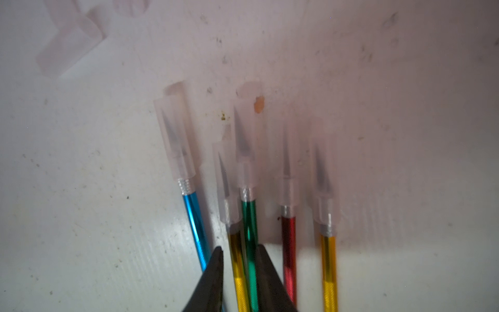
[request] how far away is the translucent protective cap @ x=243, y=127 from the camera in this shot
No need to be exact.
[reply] Maybe 9 centimetres.
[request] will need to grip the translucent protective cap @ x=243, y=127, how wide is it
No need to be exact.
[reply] 1 centimetre or so.
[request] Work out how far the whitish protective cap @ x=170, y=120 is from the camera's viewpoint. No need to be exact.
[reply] 10 centimetres from the camera.
